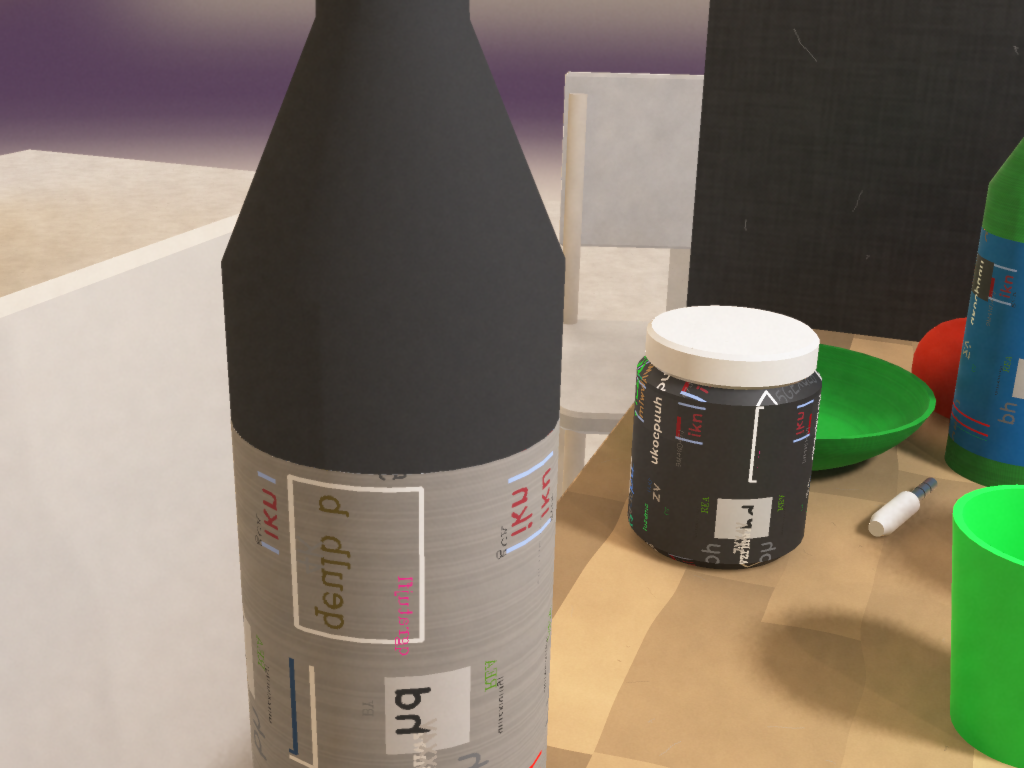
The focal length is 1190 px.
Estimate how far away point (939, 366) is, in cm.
66.2
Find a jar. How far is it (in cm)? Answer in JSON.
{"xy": [724, 435], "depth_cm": 48.7}
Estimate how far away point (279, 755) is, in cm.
27.9
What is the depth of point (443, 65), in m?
0.24
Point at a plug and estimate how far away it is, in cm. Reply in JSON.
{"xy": [900, 509], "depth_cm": 55.1}
